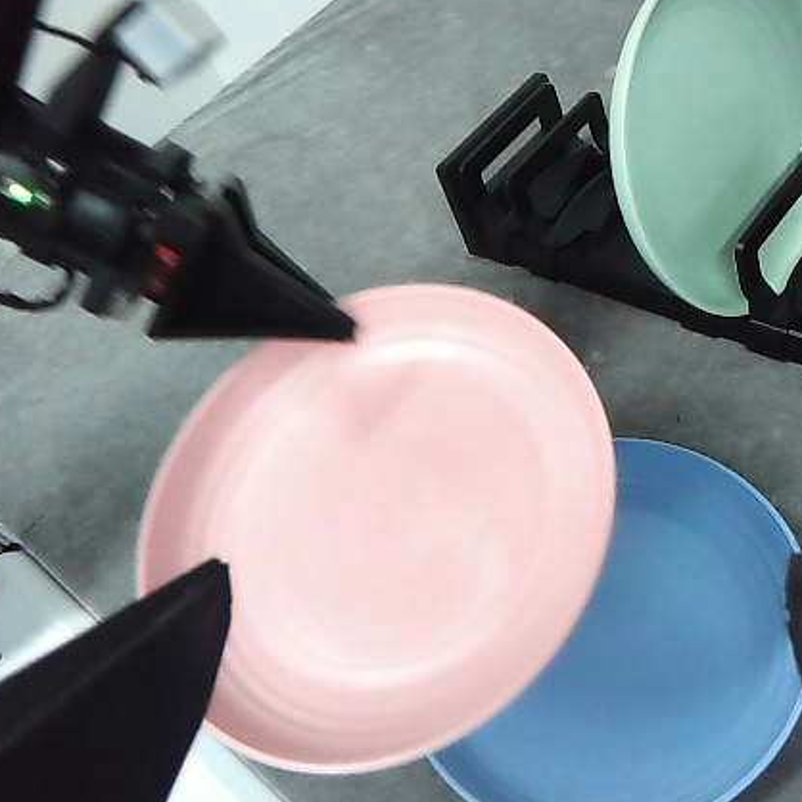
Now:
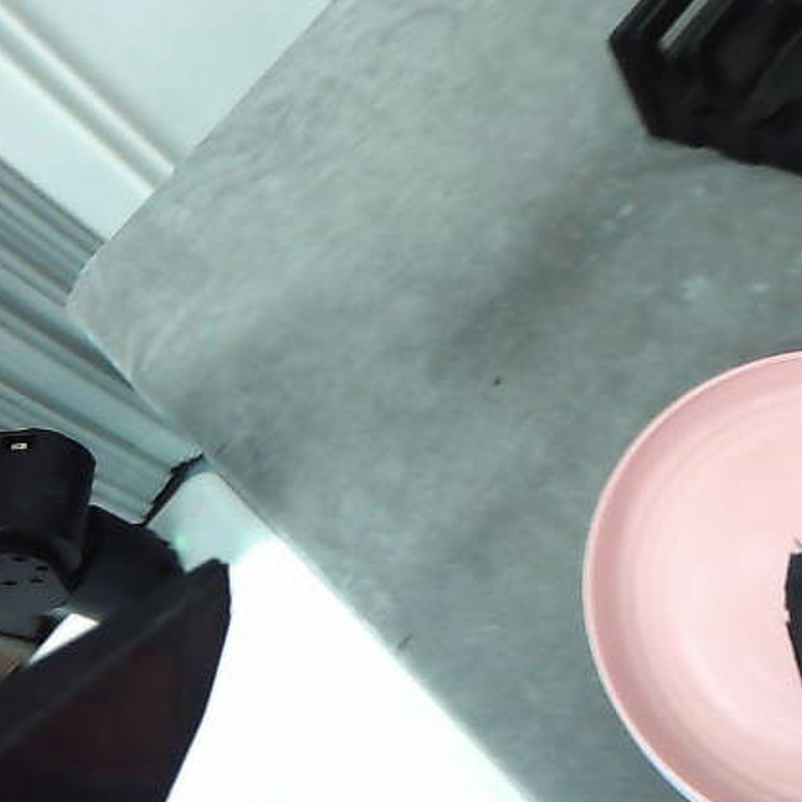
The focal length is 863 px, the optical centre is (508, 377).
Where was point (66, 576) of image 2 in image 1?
out of view
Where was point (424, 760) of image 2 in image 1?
out of view
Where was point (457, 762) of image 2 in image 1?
out of view
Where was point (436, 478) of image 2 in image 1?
hidden
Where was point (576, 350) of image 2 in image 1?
hidden
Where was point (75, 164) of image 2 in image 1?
out of view
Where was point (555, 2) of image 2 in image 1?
[394, 139]
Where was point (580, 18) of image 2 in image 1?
[415, 154]
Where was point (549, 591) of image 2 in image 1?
hidden
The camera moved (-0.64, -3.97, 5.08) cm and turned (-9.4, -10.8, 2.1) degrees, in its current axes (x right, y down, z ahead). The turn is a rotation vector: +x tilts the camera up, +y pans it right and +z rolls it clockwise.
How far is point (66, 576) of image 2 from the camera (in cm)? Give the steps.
Match in image 1: out of view, so can't triangulate
Depth ≈ 47.9 cm
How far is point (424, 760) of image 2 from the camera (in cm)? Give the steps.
Match in image 1: out of view, so can't triangulate
Depth ≈ 42.0 cm
